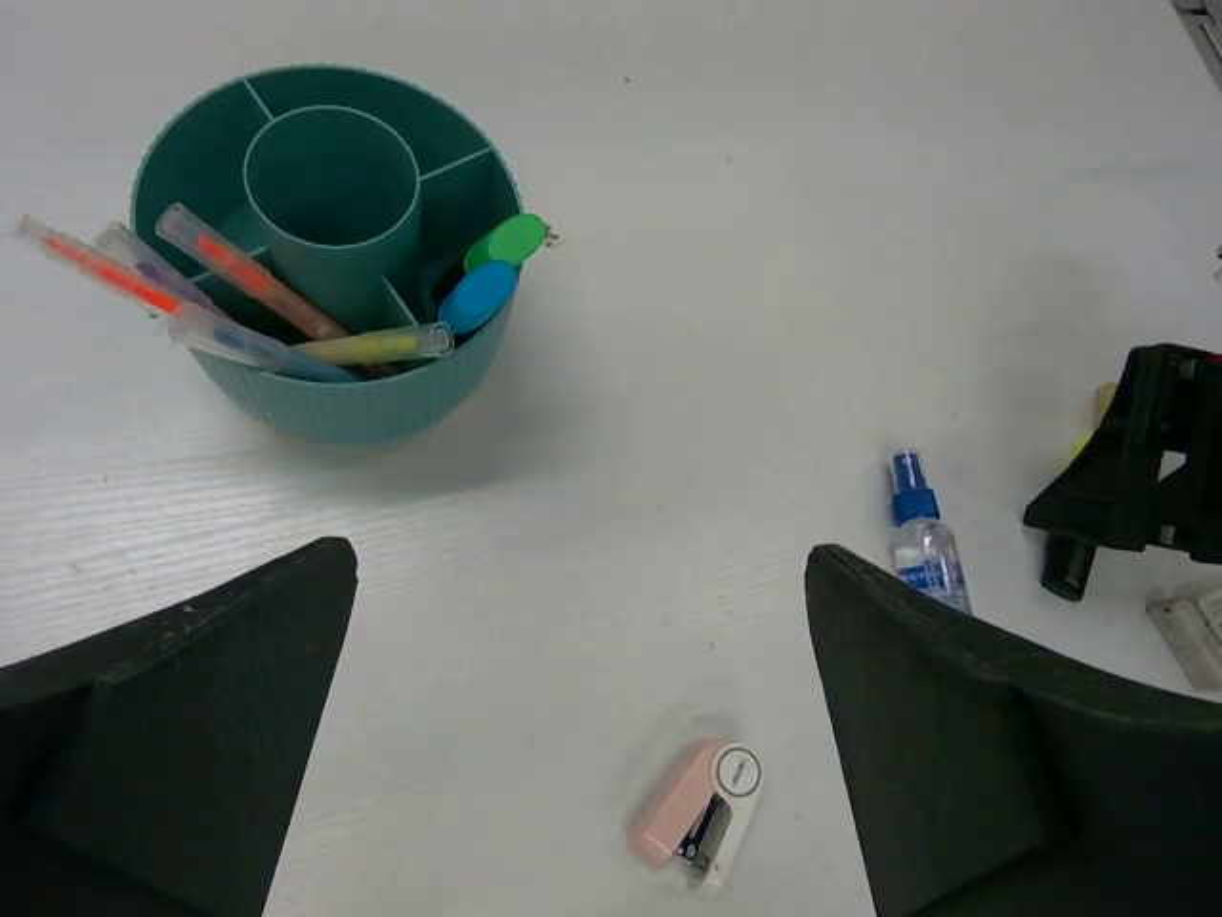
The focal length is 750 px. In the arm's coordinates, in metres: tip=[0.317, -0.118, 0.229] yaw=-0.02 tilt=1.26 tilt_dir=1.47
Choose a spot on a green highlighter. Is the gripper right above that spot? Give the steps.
Green highlighter: pixel (516, 239)
Spot straight below the gripper: (475, 667)
Error right in the image: about -0.006 m (measured parallel to the ground, though from here the point appears right of the landing spot)
Error up in the image: about 0.147 m
Image right, in the arm's axes = (cos(yaw), sin(yaw)) = (cos(-0.02), sin(-0.02)) = (1.000, -0.020)
Image up, in the arm's axes = (-sin(yaw), cos(yaw)) = (0.020, 1.000)
Move = error right * image right + error up * image up = -0.006 * (1.000, -0.020) + 0.147 * (0.020, 1.000) = (-0.003, 0.147) m
New position = tip + move = (0.317, -0.118) + (-0.003, 0.147) = (0.314, 0.029) m
Distance to move = sqrt((-0.003)^2 + 0.147^2) = 0.147 m
Lined up (within 0.02 m)? 0.147 >= 0.02, so no
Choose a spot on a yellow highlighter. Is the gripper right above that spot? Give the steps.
Yellow highlighter: pixel (422, 342)
Spot straight below the gripper: (475, 667)
Error right in the image: about -0.036 m
Error up in the image: about 0.104 m
Image right, in the arm's axes = (cos(yaw), sin(yaw)) = (cos(-0.02), sin(-0.02)) = (1.000, -0.020)
Image up, in the arm's axes = (-sin(yaw), cos(yaw)) = (0.020, 1.000)
Move = error right * image right + error up * image up = -0.036 * (1.000, -0.020) + 0.104 * (0.020, 1.000) = (-0.034, 0.105) m
New position = tip + move = (0.317, -0.118) + (-0.034, 0.105) = (0.283, -0.013) m
Distance to move = sqrt((-0.034)^2 + 0.105^2) = 0.110 m
Lined up (within 0.02 m)? 0.110 >= 0.02, so no
